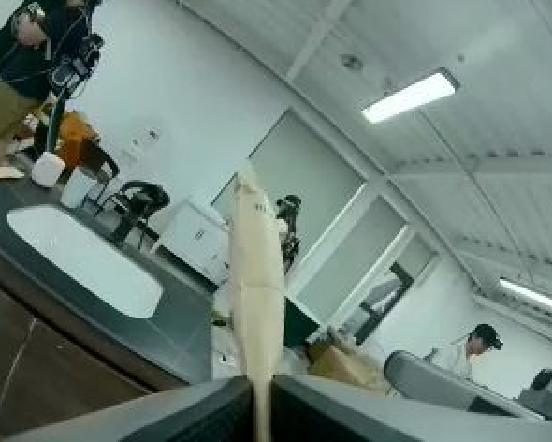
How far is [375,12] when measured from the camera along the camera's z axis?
1.829 m

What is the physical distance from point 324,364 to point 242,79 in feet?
11.801

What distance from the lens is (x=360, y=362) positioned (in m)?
3.015

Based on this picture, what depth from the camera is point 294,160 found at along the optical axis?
3.743 meters

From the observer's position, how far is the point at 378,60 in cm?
227.6

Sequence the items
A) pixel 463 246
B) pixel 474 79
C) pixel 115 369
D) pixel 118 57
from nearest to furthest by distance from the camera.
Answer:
pixel 115 369, pixel 474 79, pixel 118 57, pixel 463 246

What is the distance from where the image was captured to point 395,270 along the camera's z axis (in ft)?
14.311

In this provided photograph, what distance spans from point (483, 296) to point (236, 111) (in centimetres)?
504.6

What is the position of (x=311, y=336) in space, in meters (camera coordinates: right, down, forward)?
(0.503, 1.569, 3.675)

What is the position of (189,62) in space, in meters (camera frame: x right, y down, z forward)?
(-1.033, -1.986, 3.193)

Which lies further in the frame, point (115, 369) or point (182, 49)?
point (182, 49)

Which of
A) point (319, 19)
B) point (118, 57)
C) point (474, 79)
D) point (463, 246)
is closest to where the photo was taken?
point (474, 79)

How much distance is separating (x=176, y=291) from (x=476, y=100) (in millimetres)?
2418

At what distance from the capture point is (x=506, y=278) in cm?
327.2

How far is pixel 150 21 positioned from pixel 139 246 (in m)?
2.827

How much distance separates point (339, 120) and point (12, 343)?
3.689 meters

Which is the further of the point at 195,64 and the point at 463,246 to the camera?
the point at 463,246

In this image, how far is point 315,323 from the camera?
342.5 centimetres

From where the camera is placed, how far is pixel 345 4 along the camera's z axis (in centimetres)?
176.7

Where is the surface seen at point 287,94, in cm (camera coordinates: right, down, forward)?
(16.0, -164.2, 354.0)

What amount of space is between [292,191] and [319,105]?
3.775 feet

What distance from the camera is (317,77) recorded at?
3.211 m
